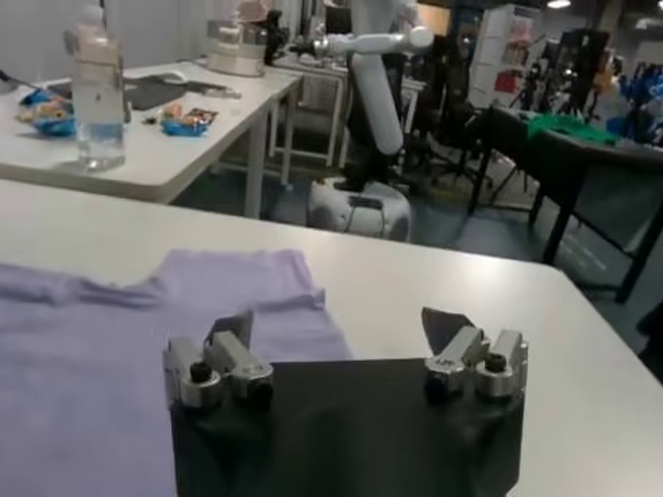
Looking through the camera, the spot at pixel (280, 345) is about 1.3 feet away.
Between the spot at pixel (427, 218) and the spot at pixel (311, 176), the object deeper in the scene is the spot at pixel (311, 176).
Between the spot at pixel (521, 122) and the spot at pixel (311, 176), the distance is 5.4 feet.
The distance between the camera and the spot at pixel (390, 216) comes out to 7.6 feet.
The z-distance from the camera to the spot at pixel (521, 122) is 8.0 feet.
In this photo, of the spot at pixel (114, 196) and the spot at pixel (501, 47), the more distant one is the spot at pixel (501, 47).
